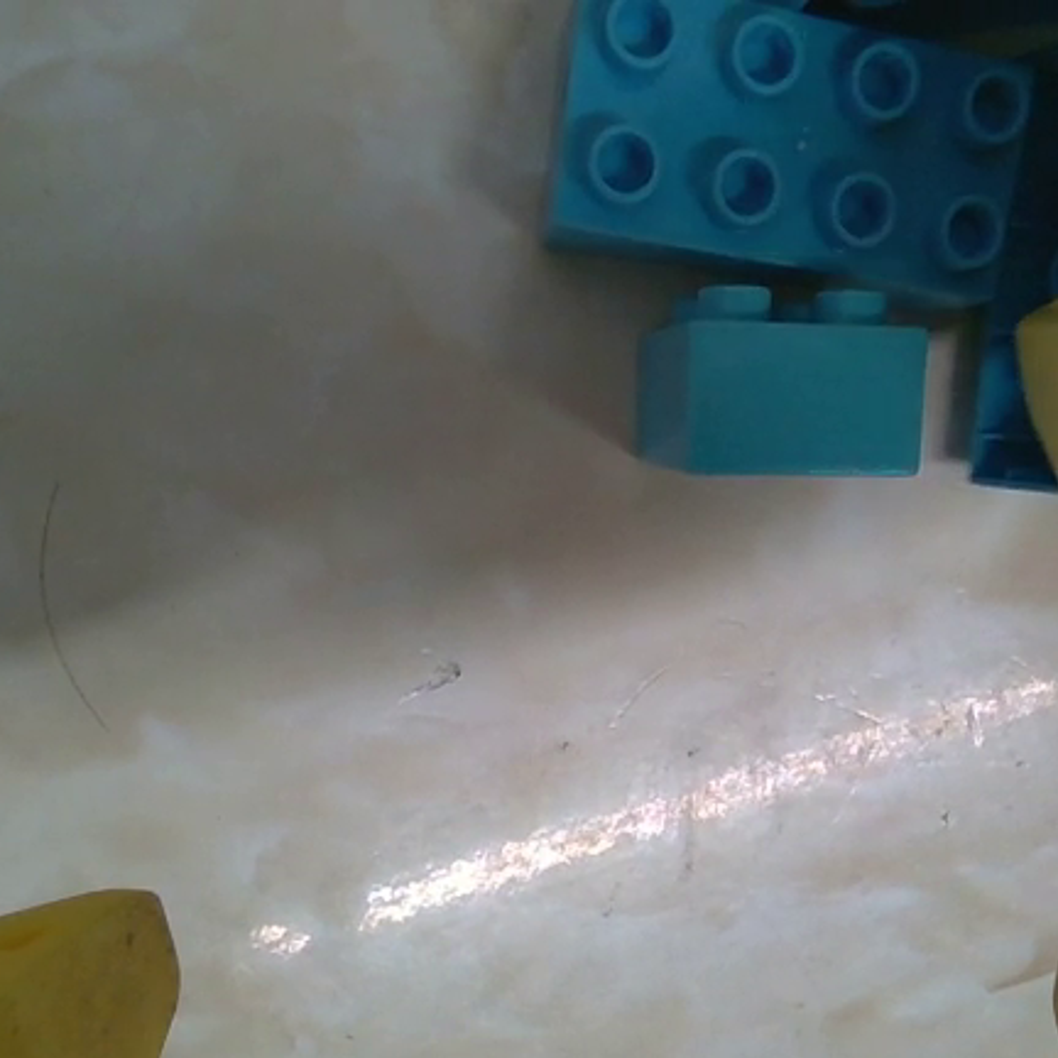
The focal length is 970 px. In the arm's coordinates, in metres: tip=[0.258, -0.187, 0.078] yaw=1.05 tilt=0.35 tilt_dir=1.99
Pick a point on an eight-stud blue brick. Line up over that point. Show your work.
Eight-stud blue brick: at (738, 133)
Where the gripper would land: (533, 739)
Gap right in the picture ≈ 0.025 m
Gap up in the picture ≈ 0.088 m
Picture right, in the arm's axes = (cos(yaw), sin(yaw)) = (cos(1.05), sin(1.05)) = (0.498, 0.867)
Picture up, in the arm's axes = (-sin(yaw), cos(yaw)) = (-0.867, 0.498)
Move = gap right × picture right + gap up × picture up = 0.025 × (0.498, 0.867) + 0.088 × (-0.867, 0.498) = (-0.064, 0.065) m
New position = tip + move = (0.258, -0.187) + (-0.064, 0.065) = (0.194, -0.122) m
Length of the move = √((-0.064)² + 0.065²) = 0.091 m
Lined up already (within 0.02 m)? 0.091 ≥ 0.02, so no
